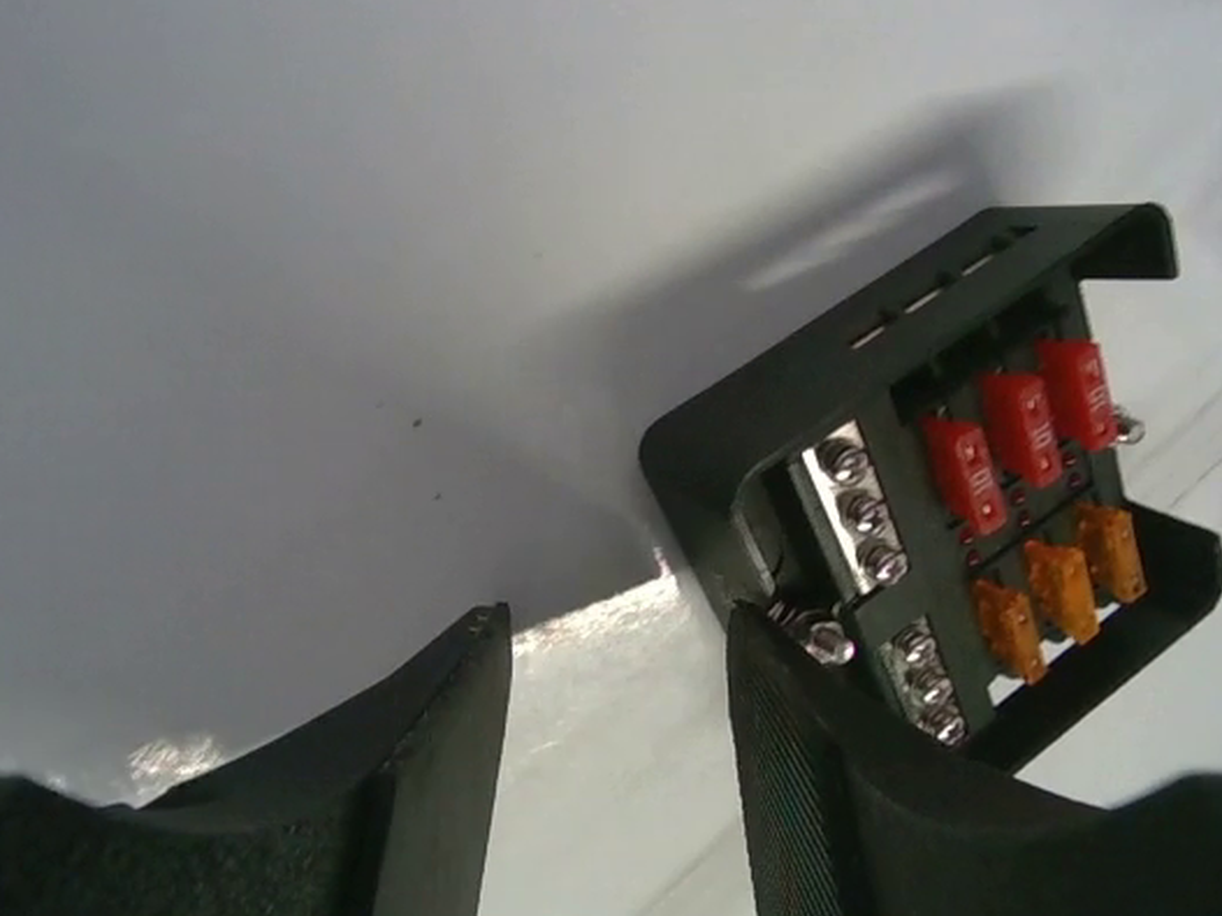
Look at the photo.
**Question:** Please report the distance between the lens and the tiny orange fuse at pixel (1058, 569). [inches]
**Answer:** 6.1

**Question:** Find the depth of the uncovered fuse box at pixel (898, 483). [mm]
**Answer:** 144

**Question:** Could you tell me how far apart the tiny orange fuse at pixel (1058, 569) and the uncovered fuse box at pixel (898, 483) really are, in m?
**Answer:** 0.036

